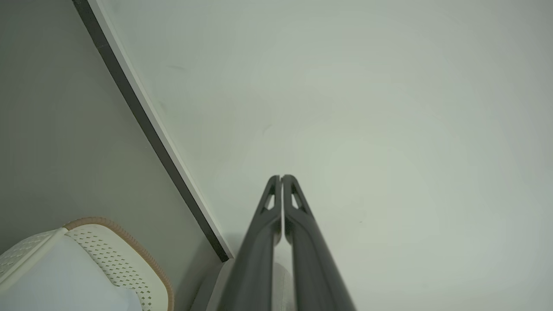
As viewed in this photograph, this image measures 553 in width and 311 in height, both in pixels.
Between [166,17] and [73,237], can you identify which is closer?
[73,237]

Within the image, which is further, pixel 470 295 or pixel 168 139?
pixel 470 295

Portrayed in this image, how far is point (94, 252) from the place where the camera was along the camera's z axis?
15.56 inches

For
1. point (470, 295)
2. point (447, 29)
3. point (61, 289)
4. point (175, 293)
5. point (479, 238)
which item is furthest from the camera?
point (470, 295)

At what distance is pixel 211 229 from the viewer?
82.4 centimetres

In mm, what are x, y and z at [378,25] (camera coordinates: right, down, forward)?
(223, -305, 453)

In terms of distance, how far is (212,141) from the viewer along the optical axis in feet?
2.093

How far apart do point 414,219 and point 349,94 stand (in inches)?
19.50

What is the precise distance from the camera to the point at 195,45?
20.04 inches

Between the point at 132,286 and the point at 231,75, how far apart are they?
1.774 feet

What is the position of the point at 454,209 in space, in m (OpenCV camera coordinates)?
(0.578, 0.146, 0.669)

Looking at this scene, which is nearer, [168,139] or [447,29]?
[447,29]

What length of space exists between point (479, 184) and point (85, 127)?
3.522ft

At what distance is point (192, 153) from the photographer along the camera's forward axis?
667 millimetres

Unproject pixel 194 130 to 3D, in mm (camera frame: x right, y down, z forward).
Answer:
(-245, -101, 625)

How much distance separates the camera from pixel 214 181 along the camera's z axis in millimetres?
713

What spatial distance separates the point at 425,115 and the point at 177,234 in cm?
81.9

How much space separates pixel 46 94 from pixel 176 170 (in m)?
0.363

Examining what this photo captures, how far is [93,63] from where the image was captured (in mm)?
511

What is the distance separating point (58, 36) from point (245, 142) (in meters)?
0.488

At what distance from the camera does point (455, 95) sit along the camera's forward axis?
50.4cm

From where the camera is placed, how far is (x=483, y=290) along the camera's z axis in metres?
0.865

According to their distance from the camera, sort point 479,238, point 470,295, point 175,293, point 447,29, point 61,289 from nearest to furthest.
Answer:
point 61,289, point 447,29, point 175,293, point 479,238, point 470,295
